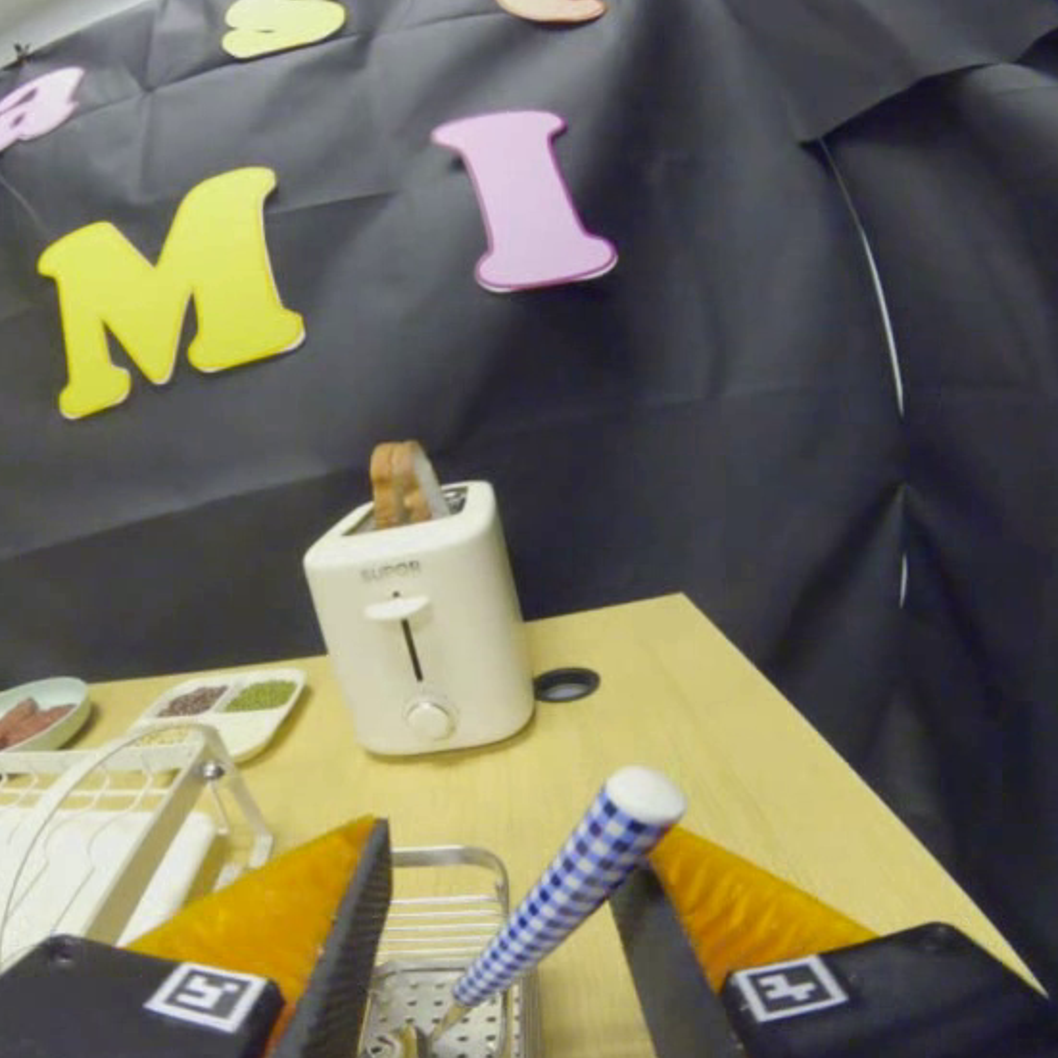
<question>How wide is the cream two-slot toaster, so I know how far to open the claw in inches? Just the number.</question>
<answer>4.8</answer>
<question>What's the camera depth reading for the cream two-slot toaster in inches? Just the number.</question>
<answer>14.1</answer>
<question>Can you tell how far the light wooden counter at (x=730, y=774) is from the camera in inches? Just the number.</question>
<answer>12.1</answer>
